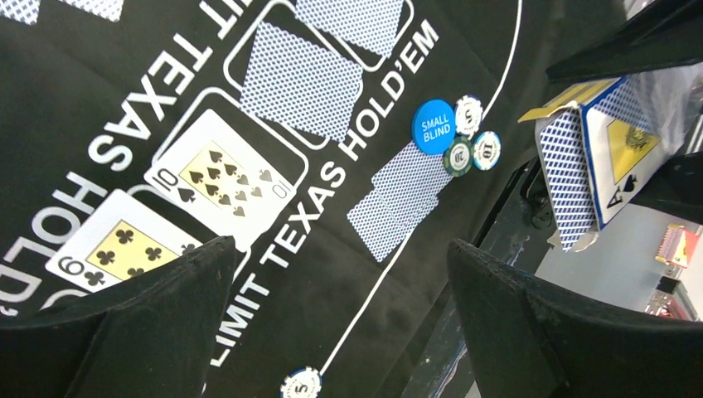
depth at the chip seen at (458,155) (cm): 35.3
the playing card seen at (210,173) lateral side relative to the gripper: left
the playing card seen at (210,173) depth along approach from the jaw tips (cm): 9.1
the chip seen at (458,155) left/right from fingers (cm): right 11.4
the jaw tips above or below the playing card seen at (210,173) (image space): below
